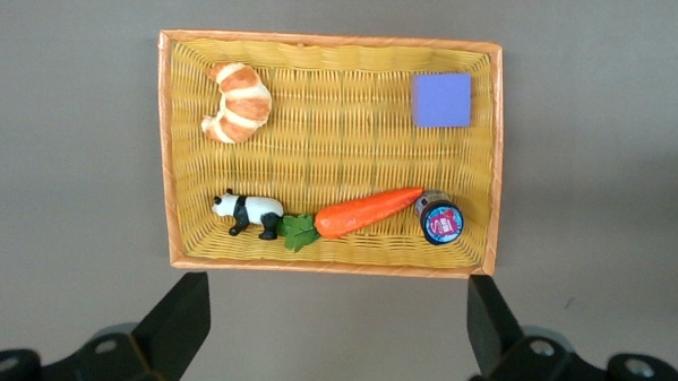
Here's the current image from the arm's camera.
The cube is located 36.8 centimeters from the end effector's fingertips.
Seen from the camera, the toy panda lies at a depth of 55.0 centimeters.
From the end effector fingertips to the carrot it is 38.8 centimeters.
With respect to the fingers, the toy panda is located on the left.
